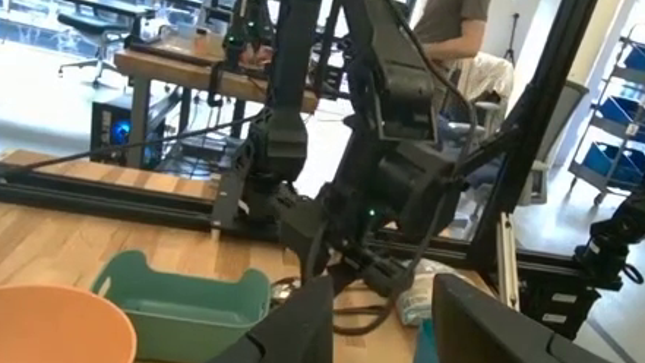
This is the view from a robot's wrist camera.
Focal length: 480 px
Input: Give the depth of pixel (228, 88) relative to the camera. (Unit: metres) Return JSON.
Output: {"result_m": 1.81}
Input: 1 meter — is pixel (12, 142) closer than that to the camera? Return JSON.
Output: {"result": false}
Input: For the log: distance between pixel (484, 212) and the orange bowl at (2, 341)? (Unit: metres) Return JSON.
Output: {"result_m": 0.62}
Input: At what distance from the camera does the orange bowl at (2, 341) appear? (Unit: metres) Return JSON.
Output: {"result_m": 0.36}
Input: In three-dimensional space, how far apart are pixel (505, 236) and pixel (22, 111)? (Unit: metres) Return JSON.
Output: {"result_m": 3.52}
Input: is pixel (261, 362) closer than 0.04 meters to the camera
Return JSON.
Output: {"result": false}
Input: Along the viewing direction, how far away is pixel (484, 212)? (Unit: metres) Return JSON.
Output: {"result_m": 0.73}
